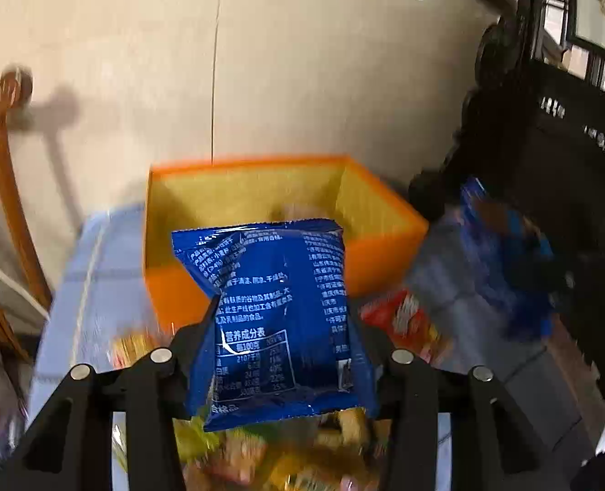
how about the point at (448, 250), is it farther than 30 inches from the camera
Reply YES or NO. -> NO.
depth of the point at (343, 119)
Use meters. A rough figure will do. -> 0.46 meters.
